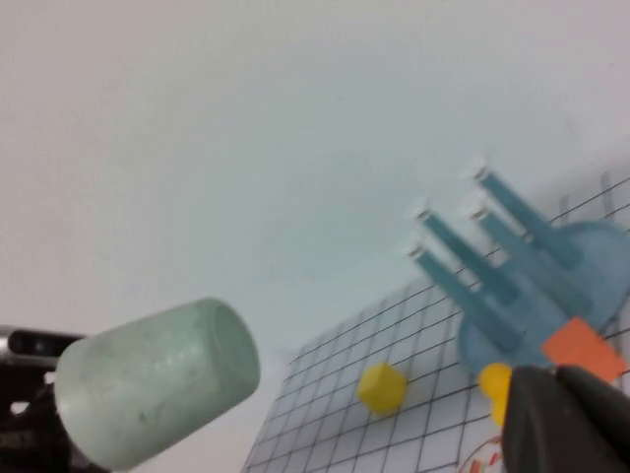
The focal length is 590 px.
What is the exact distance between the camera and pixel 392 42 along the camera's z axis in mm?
564

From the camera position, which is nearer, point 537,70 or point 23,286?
point 537,70

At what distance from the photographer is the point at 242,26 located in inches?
24.13

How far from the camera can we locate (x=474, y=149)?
0.599 m

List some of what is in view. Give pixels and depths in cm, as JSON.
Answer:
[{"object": "stand", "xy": [582, 267], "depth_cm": 49.6}]

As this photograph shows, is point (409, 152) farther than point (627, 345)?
Yes

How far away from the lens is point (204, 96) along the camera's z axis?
2.238 feet

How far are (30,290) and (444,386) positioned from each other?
806 millimetres

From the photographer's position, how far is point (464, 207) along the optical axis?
0.444 meters

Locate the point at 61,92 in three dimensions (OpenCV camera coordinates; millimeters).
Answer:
(-312, -193, 764)

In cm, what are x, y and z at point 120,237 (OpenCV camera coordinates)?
(-27.7, -0.8, 88.8)

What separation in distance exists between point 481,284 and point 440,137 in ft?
0.503

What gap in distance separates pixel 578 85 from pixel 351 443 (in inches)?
15.55

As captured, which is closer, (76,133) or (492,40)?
(492,40)

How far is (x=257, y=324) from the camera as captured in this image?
87.8cm

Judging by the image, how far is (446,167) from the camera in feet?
2.037

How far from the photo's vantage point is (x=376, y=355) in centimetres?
67.0

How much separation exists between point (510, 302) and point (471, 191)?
0.139 m
